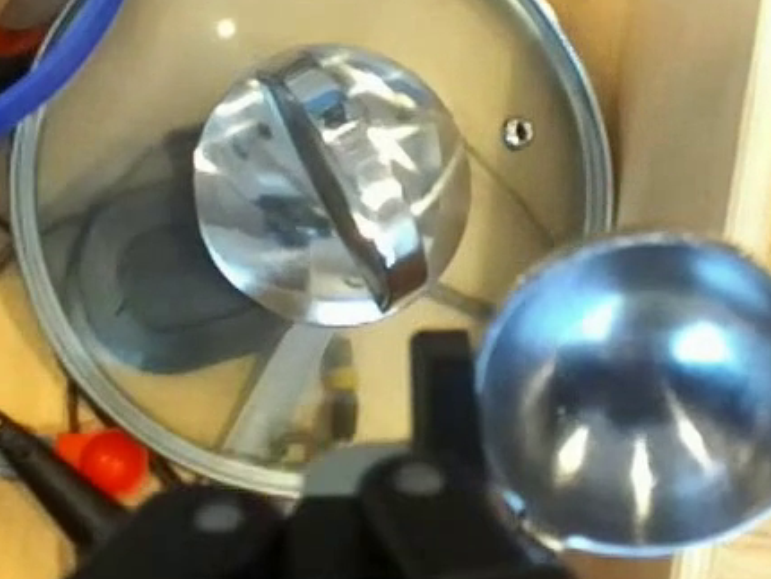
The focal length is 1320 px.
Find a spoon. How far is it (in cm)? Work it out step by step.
Pixel: (651, 382)
Edges: (654, 233), (654, 556)
Size in the image = 556 - 233 = 323 px
Actual size ≈ 3.8 cm
Distance from the camera = focal length * actual size / size in the image = 1320 * 3.8 / 323 = 15.5 cm
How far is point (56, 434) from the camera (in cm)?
36.7
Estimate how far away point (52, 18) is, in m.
0.359
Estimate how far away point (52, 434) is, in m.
0.367
